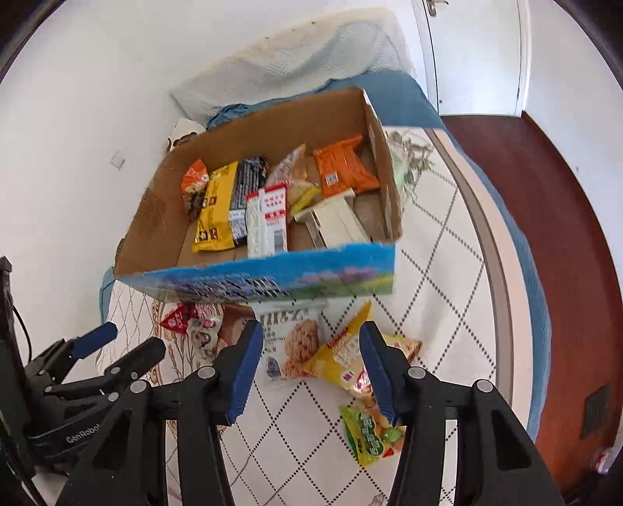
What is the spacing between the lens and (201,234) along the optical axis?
1.055 ft

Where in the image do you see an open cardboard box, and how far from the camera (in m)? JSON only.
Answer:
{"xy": [156, 218], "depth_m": 0.318}

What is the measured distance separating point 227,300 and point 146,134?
4.804 feet

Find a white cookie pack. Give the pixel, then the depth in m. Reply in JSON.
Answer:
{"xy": [291, 342], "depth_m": 0.222}

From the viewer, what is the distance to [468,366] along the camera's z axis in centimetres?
17.6

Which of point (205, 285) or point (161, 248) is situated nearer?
point (205, 285)

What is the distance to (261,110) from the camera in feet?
0.945

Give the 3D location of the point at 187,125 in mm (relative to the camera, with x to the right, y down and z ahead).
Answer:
(-771, -872, 1186)

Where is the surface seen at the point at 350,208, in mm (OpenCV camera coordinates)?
(45, -62, 262)

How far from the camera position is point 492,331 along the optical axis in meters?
0.176

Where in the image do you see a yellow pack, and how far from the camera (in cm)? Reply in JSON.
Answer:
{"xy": [338, 358], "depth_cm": 18.8}

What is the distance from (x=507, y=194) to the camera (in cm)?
96.8

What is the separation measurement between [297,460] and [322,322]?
16.2 cm

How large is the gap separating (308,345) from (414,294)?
116 mm

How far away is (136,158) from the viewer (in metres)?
1.023

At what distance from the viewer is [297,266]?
0.582 ft

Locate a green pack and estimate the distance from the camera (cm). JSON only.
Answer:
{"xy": [370, 431], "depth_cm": 17.8}

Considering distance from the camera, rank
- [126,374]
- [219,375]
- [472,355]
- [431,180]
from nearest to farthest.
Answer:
[219,375] → [126,374] → [472,355] → [431,180]

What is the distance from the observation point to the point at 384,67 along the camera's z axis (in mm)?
1027

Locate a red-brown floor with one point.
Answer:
(564, 253)

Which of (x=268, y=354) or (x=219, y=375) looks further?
(x=268, y=354)

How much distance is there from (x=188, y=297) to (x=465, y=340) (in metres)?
0.319
